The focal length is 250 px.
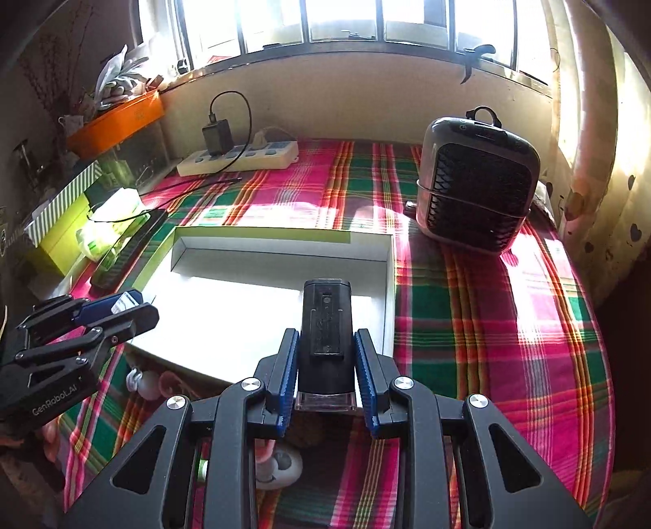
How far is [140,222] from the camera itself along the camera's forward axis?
1.128 feet

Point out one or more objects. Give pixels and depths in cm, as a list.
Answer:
- fan (476, 187): 18.4 cm

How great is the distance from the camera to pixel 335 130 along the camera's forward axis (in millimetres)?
463

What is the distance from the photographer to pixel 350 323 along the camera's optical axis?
0.118 m

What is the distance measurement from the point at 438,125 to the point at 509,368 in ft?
0.720

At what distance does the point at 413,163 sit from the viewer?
1.277 feet

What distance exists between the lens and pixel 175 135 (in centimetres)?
49.3

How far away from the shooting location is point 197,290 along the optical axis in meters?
0.233

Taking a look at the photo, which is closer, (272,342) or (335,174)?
(272,342)

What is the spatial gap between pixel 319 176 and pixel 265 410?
354mm

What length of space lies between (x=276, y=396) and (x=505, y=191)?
0.758 feet

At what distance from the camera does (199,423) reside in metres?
0.061

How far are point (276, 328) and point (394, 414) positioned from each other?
5.74 inches

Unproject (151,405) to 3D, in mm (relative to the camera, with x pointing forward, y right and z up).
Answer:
(156, -149, -116)

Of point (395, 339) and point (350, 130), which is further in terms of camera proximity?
point (350, 130)

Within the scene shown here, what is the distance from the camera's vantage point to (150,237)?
1.002ft

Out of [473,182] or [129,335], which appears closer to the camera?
[129,335]

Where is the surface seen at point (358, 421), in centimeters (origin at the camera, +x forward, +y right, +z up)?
(15.0, 2.4, -10.2)
